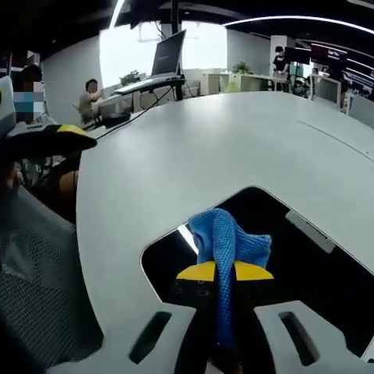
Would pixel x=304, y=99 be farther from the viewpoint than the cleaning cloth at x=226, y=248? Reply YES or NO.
YES.

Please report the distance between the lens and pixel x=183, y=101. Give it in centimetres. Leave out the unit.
63.7

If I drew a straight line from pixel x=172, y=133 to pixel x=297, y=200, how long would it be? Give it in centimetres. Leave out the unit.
28.8

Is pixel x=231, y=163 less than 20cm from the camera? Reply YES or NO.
NO.

